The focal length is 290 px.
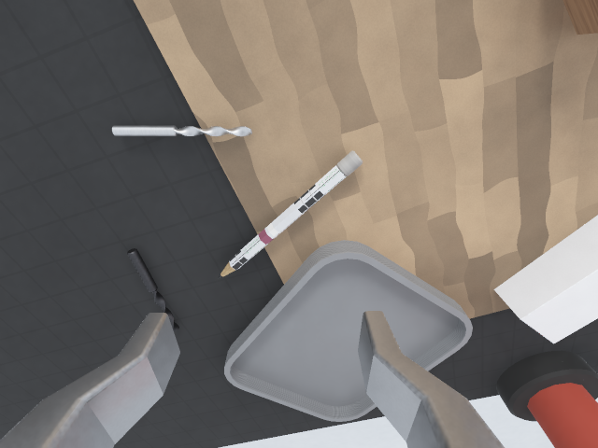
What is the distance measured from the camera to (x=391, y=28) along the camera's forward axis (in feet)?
0.498

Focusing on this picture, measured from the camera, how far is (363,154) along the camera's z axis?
0.606 feet

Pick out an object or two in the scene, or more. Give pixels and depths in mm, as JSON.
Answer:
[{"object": "tray", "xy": [328, 330], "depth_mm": 260}, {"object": "block", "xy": [558, 286], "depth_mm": 207}, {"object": "pencil", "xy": [294, 211], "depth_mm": 193}]

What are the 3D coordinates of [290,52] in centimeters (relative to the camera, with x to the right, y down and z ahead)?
(-0.5, -9.2, 15.6)

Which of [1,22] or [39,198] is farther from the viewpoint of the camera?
[39,198]

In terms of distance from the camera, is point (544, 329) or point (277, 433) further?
point (277, 433)

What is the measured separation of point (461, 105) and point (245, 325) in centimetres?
23.6

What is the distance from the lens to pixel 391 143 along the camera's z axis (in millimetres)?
182

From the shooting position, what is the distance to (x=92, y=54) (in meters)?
0.157

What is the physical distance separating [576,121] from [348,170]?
14.2 cm

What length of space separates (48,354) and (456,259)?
1.241ft

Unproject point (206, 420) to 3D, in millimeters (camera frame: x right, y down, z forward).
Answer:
(-108, 231, 340)

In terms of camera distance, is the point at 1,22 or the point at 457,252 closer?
the point at 1,22

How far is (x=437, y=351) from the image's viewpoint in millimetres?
268

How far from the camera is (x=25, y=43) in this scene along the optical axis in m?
0.154

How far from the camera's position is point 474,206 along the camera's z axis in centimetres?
20.5

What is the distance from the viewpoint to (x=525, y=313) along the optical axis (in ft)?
0.705

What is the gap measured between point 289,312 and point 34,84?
0.225 metres
